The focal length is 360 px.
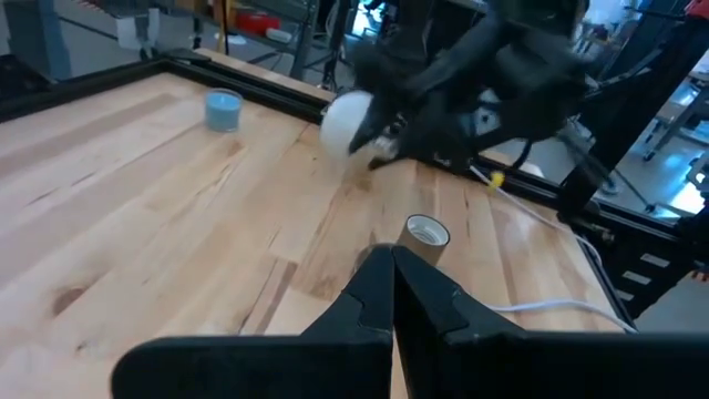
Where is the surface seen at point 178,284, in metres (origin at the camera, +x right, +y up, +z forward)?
(-0.144, -0.066, 0.288)

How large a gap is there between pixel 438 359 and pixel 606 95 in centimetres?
60.1

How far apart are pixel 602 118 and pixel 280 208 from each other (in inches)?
19.18

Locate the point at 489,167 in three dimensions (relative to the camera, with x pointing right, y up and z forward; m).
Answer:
(0.237, 0.063, 0.646)

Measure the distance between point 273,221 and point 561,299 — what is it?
0.340 meters

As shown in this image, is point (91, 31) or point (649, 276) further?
point (91, 31)

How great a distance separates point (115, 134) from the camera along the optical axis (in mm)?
427

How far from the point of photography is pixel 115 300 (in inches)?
10.29

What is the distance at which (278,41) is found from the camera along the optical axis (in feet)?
7.645

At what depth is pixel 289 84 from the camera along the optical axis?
2.388 feet

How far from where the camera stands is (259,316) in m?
0.285

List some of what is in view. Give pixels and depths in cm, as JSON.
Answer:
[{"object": "socket", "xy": [427, 232], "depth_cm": 30.9}]

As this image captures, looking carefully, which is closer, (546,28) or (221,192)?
(546,28)

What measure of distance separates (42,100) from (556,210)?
75.3cm

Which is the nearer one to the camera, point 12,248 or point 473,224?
point 12,248

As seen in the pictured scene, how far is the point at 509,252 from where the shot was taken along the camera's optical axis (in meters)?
0.463

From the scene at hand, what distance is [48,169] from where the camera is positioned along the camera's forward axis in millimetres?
349

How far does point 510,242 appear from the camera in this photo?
48.4 cm
